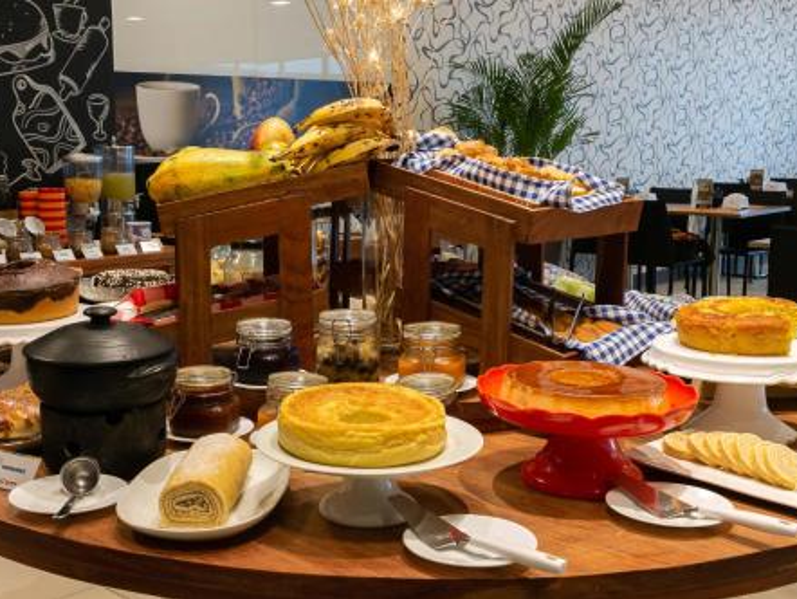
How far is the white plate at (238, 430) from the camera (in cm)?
155.3
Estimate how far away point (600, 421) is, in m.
1.35
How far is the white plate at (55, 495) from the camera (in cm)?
128.7
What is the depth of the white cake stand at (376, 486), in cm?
125.7
